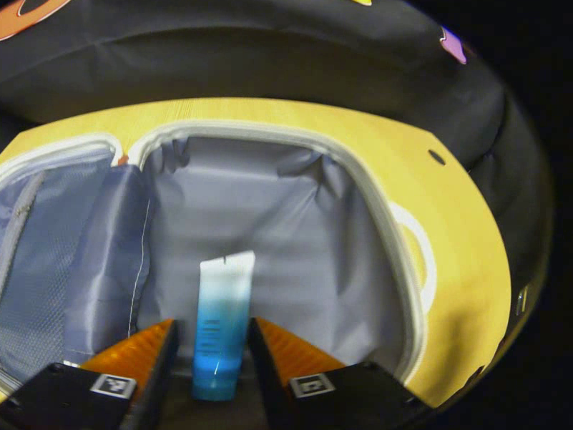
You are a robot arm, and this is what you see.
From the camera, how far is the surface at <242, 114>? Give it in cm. About 34.8 cm.
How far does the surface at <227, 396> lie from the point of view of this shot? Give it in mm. About 100 mm.
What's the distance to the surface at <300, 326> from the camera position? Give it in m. About 0.166 m.
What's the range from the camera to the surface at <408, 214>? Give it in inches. About 12.1 in.
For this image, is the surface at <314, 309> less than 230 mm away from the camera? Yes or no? Yes.
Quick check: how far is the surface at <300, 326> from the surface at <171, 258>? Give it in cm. About 12.7 cm.
